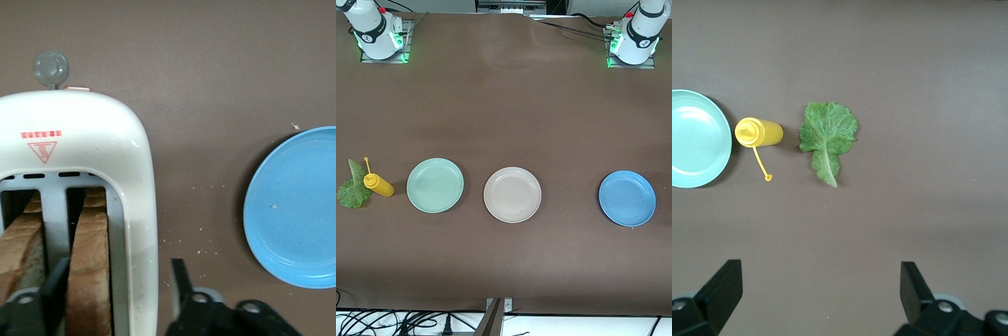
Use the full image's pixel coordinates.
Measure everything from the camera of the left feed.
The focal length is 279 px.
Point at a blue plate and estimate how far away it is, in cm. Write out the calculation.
Location: (309, 207)
Edge pixels: (304, 131), (304, 287)
Span in pixels = 287 − 131 = 156 px
True span ≈ 19.1 cm
Distance from the camera = focal length × true span / span in pixels = 279 × 19.1 / 156 = 34.2 cm
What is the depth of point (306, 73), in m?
0.326
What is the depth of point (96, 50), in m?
0.312
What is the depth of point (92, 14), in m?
0.306
